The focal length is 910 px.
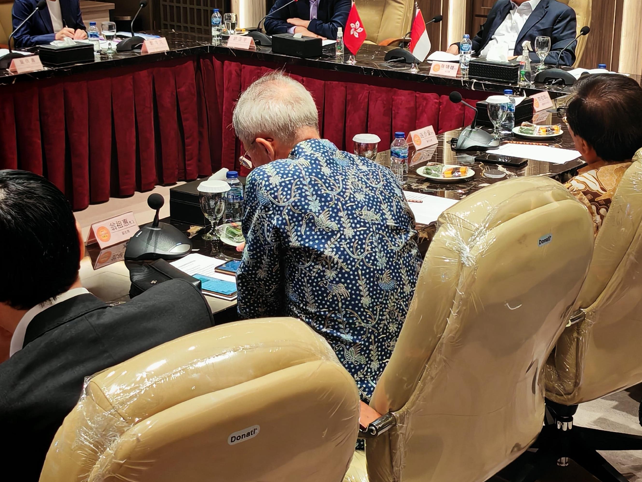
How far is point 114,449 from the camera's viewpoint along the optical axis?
2.97 ft

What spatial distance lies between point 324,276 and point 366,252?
0.09m

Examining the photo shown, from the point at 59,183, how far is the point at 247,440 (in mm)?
3387

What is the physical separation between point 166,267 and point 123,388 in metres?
1.07

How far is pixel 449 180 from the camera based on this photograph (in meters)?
2.70

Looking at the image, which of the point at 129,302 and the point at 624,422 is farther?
the point at 624,422

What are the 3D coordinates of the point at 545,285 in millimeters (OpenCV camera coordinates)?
(372, 74, 1489)

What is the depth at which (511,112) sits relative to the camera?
3116mm

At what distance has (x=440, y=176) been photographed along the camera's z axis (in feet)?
8.92

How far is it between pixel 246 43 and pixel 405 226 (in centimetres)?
292

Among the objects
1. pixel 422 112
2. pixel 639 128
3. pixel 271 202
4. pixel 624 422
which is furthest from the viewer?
pixel 422 112

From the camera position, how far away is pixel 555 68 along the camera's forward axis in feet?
12.4

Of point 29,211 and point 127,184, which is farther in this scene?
point 127,184

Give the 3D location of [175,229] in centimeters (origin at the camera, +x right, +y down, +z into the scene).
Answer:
(-36, -3, 227)

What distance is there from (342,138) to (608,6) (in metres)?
2.29

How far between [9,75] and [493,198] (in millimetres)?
2885

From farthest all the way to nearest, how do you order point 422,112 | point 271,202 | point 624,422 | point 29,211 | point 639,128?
1. point 422,112
2. point 624,422
3. point 639,128
4. point 271,202
5. point 29,211

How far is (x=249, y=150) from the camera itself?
2033 mm

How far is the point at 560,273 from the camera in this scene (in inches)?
59.4

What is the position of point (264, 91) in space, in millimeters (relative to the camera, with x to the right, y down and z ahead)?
(-125, -330, 2002)

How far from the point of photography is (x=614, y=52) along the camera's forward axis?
554 cm

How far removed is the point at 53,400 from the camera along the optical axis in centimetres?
115

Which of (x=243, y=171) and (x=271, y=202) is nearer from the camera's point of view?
(x=271, y=202)
